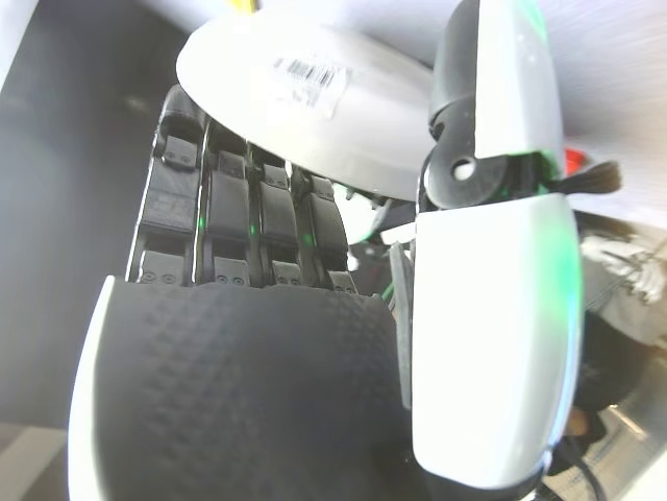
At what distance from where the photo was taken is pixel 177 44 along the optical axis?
68.0 centimetres

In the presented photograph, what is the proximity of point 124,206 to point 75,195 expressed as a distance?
0.295 feet

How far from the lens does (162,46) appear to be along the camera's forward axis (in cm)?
66.7

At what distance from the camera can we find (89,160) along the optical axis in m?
0.687

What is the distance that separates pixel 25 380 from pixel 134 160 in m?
0.612

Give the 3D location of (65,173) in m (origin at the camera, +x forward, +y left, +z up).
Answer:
(0.678, 0.560, 0.202)

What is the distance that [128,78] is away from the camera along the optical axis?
66.3 cm

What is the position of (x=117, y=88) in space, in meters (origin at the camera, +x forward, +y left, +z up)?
(0.661, 0.444, 0.364)

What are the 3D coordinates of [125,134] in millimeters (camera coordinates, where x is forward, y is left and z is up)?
(696, 447, 287)

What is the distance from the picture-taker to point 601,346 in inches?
54.24

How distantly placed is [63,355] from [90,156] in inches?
19.42

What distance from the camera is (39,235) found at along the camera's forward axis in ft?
2.302

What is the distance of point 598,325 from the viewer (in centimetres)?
137.9

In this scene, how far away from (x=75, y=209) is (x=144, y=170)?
16.0 cm

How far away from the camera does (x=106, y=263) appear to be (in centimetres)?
77.9

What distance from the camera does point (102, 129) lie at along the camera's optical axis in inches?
26.68
